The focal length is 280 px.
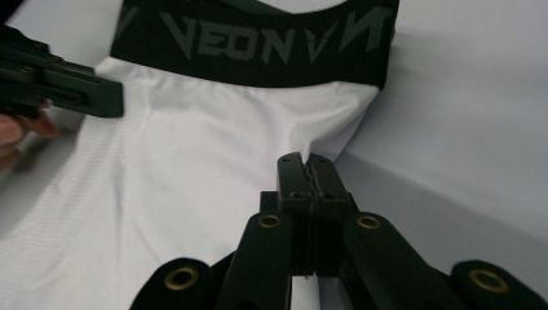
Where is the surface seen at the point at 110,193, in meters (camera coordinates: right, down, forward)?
(-0.096, 0.022, 0.165)

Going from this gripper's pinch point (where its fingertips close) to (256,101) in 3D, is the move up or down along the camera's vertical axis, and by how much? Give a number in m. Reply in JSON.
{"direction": "up", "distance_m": 0.033}

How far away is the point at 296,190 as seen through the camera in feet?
0.263

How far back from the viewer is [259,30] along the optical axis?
13.2 centimetres

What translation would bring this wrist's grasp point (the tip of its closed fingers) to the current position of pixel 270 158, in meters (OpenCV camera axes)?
(-0.010, -0.007, 0.002)

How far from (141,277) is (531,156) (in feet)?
0.519

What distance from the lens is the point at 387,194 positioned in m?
0.106

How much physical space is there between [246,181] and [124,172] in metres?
0.090

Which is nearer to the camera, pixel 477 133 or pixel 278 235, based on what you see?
pixel 278 235

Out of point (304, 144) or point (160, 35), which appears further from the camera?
point (160, 35)

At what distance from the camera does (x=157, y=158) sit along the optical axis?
0.156m

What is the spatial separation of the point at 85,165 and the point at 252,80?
0.436 feet

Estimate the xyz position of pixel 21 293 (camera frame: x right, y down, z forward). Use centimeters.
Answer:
(-15.1, 8.3, 16.8)

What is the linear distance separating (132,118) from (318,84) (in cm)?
12.2

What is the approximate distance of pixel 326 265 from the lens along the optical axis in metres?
0.079

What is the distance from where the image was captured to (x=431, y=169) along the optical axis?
10.3cm

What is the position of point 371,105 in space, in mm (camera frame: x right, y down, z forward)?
(42, -22, 119)

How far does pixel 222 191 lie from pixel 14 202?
0.193 metres

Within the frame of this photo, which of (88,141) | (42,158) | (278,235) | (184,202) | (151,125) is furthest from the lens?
(42,158)

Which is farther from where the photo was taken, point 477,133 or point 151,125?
point 151,125

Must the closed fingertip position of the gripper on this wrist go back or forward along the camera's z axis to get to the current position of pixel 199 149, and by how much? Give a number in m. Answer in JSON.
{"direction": "forward", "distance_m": 0.028}

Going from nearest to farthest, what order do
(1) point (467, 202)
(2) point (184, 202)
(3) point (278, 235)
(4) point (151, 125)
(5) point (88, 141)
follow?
(3) point (278, 235)
(1) point (467, 202)
(2) point (184, 202)
(4) point (151, 125)
(5) point (88, 141)

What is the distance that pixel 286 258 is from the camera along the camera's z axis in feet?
0.193

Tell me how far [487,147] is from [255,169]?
0.086 metres

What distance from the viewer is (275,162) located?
0.112m

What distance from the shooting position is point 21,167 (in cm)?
22.7

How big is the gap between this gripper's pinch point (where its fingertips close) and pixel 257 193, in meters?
0.016
